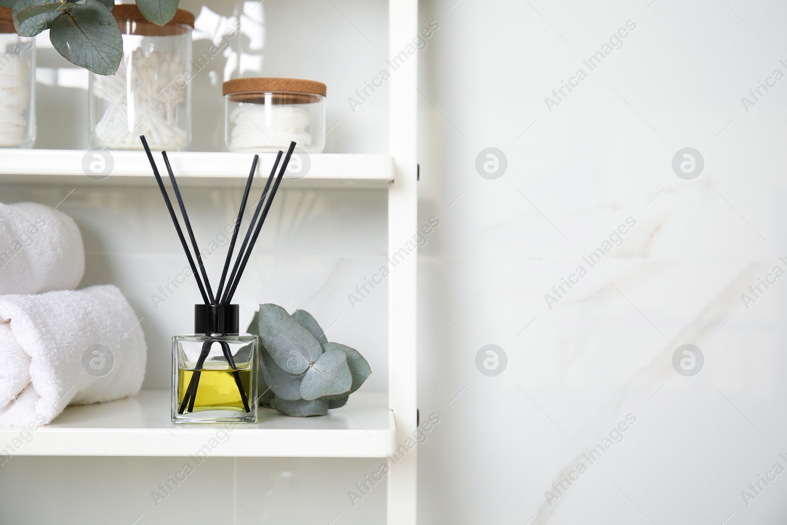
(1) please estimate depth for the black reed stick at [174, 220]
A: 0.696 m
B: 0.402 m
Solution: A
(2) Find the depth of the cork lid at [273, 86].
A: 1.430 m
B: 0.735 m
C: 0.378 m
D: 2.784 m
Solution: B
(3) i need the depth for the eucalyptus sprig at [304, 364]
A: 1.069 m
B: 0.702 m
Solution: B
